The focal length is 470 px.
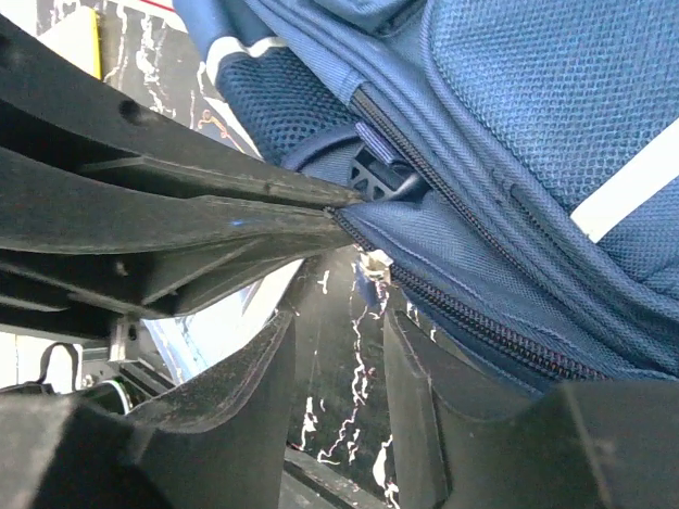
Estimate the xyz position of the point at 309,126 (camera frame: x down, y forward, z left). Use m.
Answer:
(-0.050, 0.184, 0.012)

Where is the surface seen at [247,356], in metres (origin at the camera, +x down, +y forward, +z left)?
(0.023, 0.104, 0.020)

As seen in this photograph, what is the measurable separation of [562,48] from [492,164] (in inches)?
1.45

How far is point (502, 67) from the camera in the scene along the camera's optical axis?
13.7 centimetres

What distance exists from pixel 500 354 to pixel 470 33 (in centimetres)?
9.8

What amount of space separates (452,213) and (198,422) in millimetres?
106

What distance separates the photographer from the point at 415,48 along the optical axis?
0.565ft

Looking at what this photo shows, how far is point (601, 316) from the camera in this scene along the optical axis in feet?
0.389

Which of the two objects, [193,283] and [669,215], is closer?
[669,215]

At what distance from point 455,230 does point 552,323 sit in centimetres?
4.0

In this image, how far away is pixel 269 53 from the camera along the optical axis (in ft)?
0.661

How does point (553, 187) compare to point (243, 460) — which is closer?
point (243, 460)

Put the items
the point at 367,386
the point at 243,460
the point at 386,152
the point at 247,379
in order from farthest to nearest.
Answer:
the point at 367,386, the point at 386,152, the point at 247,379, the point at 243,460

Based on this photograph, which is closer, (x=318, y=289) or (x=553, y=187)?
(x=553, y=187)

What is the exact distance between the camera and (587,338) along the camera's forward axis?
0.400 ft

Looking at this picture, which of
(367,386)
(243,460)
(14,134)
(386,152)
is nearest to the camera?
(243,460)

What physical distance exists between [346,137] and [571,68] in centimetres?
8.0

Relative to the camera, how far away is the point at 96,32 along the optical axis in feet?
1.604

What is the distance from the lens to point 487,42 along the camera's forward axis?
143mm

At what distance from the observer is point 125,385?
1.558ft

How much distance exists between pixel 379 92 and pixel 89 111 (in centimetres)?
9.1

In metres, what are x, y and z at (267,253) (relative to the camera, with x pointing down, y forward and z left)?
(0.000, 0.169, 0.026)

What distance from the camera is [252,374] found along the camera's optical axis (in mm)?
92
